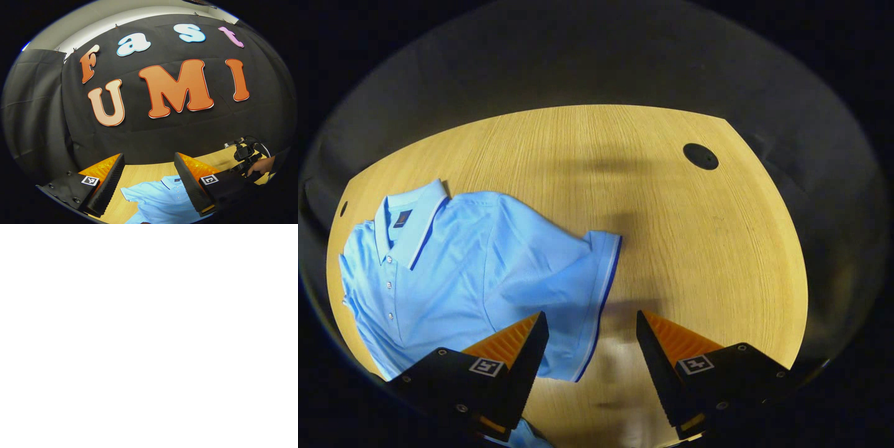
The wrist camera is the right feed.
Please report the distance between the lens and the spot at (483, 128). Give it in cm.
24.2
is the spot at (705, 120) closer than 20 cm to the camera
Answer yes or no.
no
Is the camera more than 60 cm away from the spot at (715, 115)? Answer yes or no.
no
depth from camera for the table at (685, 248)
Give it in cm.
17.1
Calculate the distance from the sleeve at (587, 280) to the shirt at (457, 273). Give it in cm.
12.8
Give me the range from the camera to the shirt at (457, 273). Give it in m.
0.154
